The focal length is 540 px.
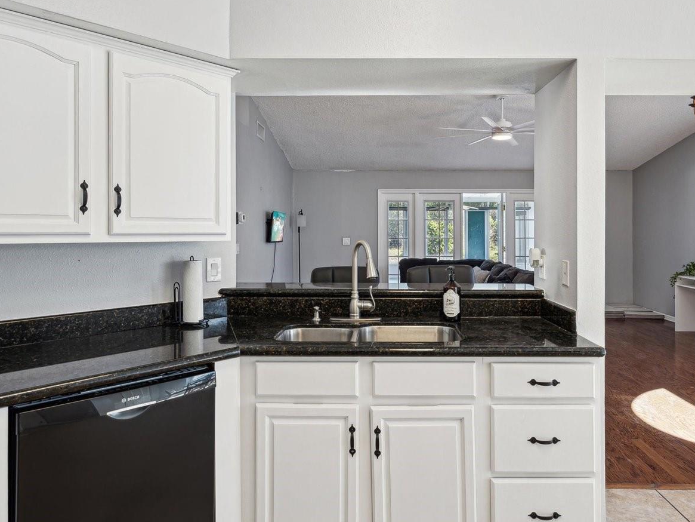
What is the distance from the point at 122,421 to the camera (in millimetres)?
1730

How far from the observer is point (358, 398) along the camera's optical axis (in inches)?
82.1

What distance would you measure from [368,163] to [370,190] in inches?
25.8

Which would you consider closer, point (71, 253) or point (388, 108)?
point (71, 253)

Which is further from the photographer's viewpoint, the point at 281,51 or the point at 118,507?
the point at 281,51

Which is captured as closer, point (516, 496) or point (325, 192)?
point (516, 496)

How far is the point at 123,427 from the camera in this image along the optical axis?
1.73m

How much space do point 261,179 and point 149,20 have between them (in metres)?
4.42

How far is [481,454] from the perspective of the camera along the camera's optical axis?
2.09m

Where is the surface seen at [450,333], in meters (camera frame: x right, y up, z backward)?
(0.48, -0.33, -2.50)

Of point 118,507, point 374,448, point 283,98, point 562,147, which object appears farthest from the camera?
point 283,98

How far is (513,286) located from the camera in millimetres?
2890

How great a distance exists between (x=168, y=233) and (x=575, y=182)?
1.72m

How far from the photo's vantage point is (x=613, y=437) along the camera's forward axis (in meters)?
3.38

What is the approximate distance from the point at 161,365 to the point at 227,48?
135cm

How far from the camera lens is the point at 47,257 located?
221 centimetres

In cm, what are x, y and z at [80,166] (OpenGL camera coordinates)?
(-95, 34, -193)

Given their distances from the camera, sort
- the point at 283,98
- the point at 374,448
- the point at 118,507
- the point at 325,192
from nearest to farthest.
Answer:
1. the point at 118,507
2. the point at 374,448
3. the point at 283,98
4. the point at 325,192

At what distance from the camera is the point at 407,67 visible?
2.38 m

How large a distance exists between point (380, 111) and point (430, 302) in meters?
4.49

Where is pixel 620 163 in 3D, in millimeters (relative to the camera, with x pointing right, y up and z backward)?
(4407, 1571, -8544)

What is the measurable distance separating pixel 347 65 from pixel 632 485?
2.52 m

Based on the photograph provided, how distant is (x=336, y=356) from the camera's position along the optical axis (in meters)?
2.07
